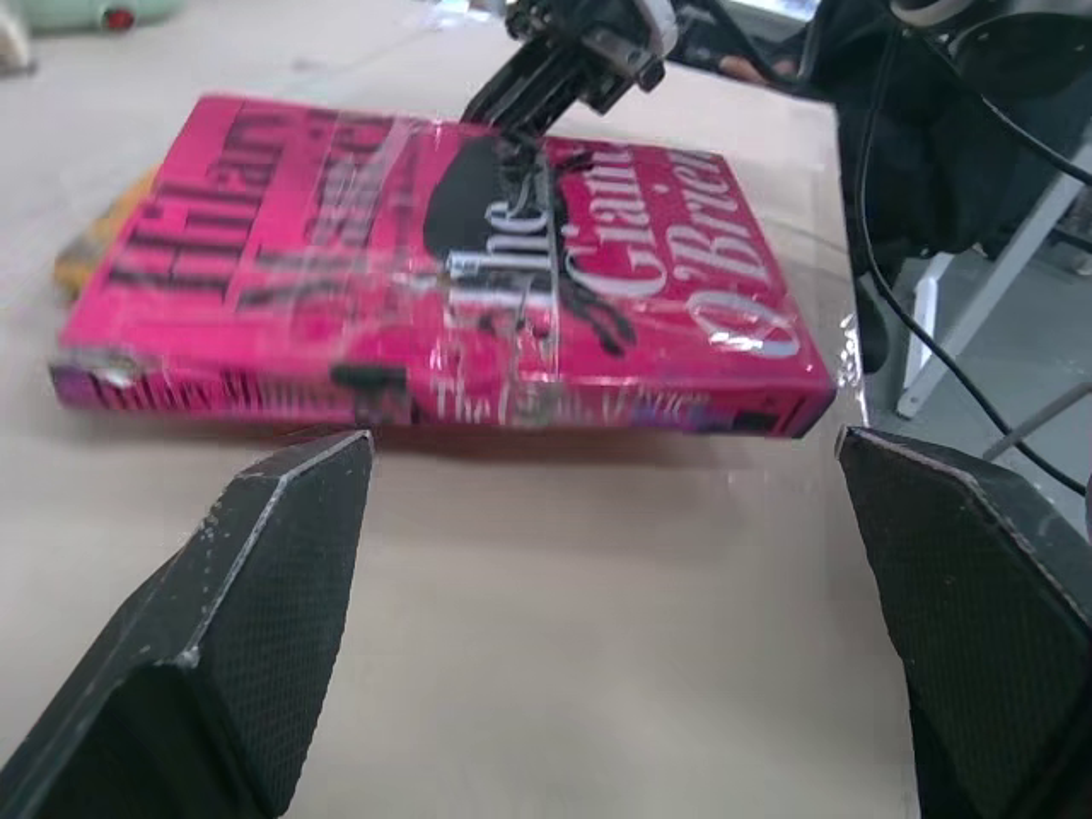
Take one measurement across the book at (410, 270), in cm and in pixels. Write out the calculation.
True span: about 22.2 cm
Edges: (109, 249), (790, 298)
Span in pixels = sqrt((790 - 109)^2 + (298 - 249)^2) = 683 px
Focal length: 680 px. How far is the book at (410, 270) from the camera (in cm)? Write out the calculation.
Depth = focal length * true span / span in pixels = 680 * 22.2 / 683 = 22.1 cm
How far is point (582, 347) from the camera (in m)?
0.208
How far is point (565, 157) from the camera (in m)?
0.287
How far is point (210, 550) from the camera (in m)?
0.063
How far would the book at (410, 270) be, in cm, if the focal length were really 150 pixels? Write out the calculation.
Depth = focal length * true span / span in pixels = 150 * 22.2 / 683 = 4.9 cm
